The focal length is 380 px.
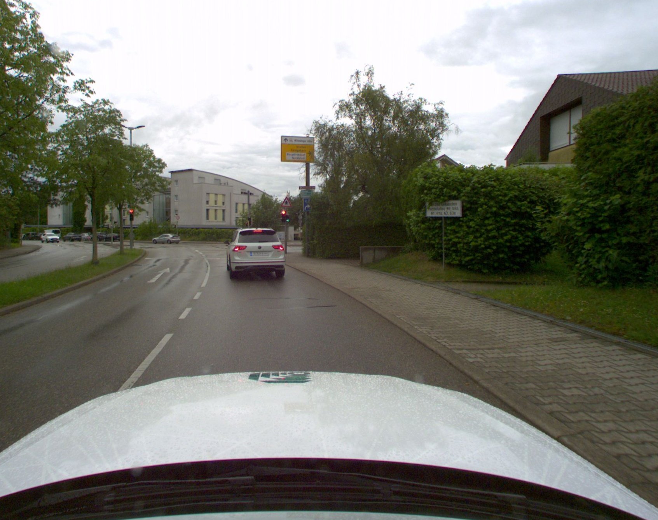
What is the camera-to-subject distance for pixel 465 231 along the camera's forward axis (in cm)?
1089

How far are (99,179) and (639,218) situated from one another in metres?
14.4

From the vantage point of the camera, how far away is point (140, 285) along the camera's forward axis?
1046 centimetres

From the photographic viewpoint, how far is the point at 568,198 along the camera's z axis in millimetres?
7241

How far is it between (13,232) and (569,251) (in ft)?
167

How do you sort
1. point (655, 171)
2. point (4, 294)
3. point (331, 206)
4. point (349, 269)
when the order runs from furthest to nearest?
point (331, 206) > point (349, 269) > point (4, 294) > point (655, 171)

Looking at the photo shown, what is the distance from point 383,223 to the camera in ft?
64.5

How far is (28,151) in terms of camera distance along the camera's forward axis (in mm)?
8034

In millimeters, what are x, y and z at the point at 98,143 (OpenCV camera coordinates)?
(-8260, -4086, 12176)

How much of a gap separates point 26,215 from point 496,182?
114 feet

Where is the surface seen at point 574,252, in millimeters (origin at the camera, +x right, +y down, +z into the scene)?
(4447, -173, 7756)

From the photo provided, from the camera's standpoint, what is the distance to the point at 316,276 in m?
12.6

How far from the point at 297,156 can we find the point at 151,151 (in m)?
8.61

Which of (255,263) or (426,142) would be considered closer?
(255,263)

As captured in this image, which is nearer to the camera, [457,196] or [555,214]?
[555,214]

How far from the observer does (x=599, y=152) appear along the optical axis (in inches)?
281

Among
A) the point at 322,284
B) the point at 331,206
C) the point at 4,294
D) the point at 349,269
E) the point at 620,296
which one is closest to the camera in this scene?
the point at 620,296

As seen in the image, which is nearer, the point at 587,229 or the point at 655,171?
the point at 655,171

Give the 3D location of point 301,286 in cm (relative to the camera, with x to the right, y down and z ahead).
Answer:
(-83, 70, 1041)

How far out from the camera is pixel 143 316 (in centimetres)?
675

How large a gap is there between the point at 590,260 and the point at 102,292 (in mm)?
10591

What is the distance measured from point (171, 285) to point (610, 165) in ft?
33.8

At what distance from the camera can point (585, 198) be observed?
23.4 ft
